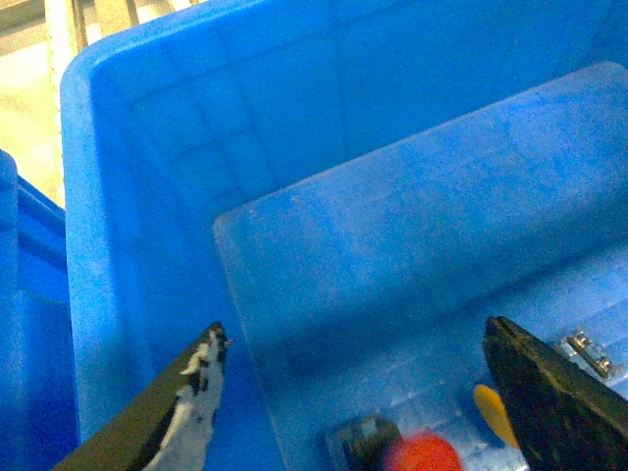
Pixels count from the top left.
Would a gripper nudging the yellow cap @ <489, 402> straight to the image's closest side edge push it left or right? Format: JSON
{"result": "right"}

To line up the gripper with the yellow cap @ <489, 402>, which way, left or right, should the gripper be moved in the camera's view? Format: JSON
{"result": "right"}

